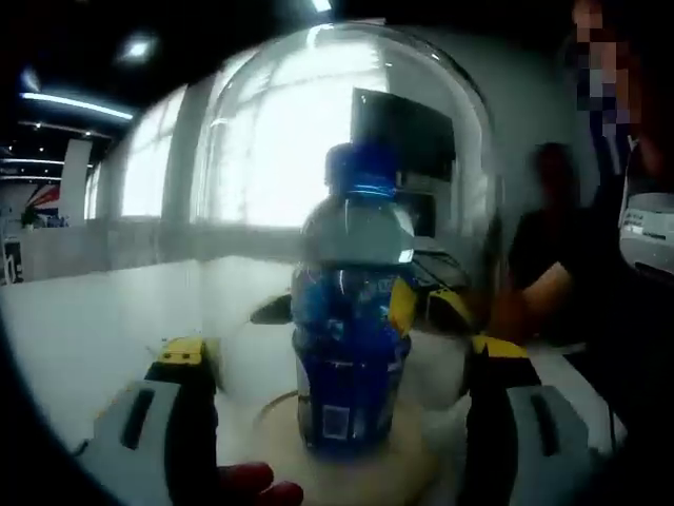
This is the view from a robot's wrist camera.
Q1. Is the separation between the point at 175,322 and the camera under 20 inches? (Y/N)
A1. Y

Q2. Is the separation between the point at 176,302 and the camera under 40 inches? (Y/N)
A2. Y

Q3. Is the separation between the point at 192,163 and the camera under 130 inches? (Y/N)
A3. Y

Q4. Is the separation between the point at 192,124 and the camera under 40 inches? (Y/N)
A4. N

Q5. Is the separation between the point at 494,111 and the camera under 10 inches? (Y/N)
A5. N

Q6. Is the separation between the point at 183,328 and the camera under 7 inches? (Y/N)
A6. N

